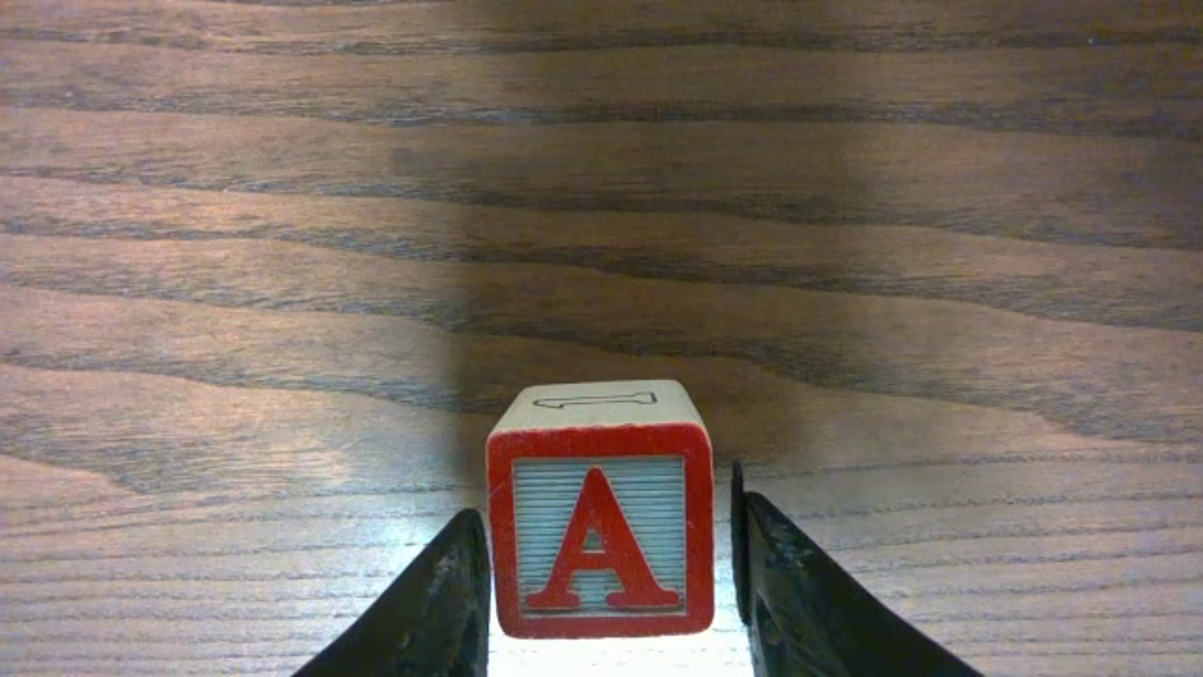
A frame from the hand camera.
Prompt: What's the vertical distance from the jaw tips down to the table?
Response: 17 mm.

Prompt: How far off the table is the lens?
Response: 108 mm.

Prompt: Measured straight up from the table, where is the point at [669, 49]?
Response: 0 mm.

